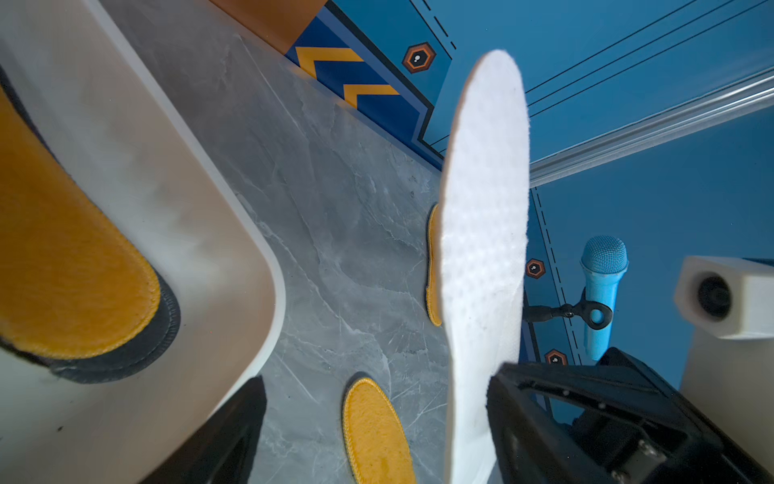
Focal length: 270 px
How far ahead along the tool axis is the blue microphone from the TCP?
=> Around 23.3 centimeters to go.
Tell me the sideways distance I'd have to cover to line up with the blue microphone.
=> Looks like 28.6 centimeters right.
